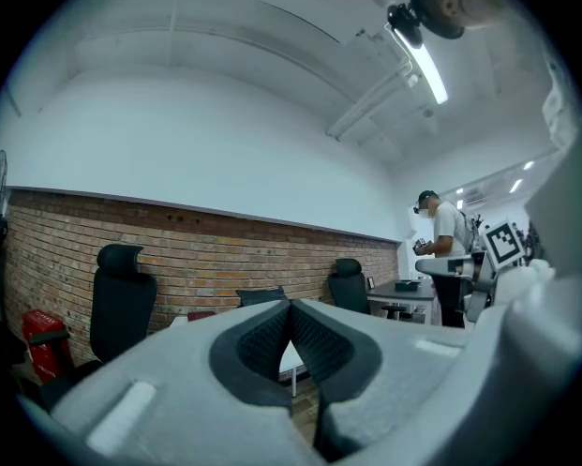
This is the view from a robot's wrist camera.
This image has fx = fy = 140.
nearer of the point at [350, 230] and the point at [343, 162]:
the point at [350, 230]
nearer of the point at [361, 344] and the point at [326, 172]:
the point at [361, 344]
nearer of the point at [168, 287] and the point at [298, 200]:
the point at [168, 287]
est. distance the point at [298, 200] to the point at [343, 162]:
1006 mm
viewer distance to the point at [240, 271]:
926 mm
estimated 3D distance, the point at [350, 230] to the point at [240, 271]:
1102 mm
